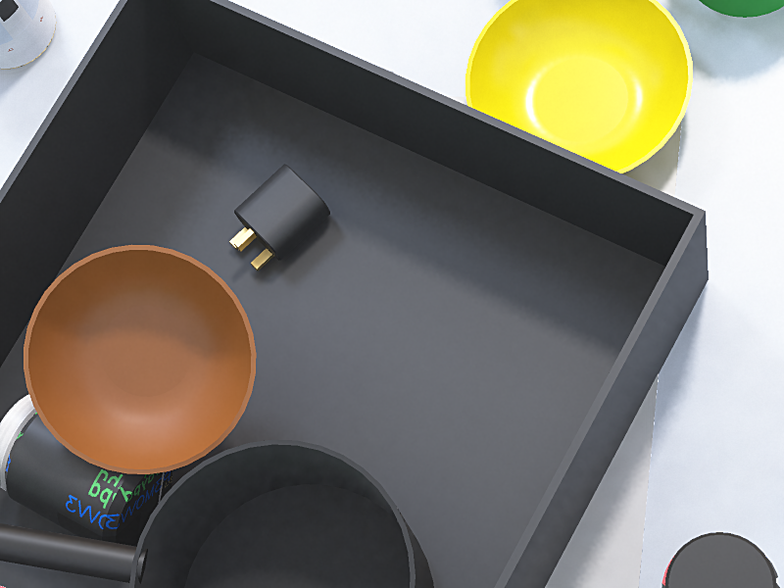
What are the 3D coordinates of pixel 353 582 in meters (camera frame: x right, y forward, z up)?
(-0.024, 1.181, -0.180)

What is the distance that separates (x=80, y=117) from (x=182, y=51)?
0.117m

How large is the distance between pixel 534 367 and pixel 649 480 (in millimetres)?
103

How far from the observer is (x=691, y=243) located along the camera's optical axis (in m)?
1.106

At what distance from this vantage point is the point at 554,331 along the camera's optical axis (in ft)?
3.990

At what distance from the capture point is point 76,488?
3.812ft

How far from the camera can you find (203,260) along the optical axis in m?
1.275

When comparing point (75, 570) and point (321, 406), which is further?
point (321, 406)

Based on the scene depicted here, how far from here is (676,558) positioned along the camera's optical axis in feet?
3.416

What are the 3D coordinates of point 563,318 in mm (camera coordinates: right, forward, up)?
(110, 1218, -15)

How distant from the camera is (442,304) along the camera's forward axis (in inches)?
48.64

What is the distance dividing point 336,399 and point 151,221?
7.30 inches

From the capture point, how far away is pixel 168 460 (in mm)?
1159

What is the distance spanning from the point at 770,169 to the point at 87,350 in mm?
454

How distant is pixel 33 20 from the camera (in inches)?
51.89

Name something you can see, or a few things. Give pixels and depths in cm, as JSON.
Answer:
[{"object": "jar", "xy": [73, 482], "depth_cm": 116.3}, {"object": "plug", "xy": [279, 216], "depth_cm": 124.0}]

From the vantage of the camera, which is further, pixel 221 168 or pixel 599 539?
pixel 221 168
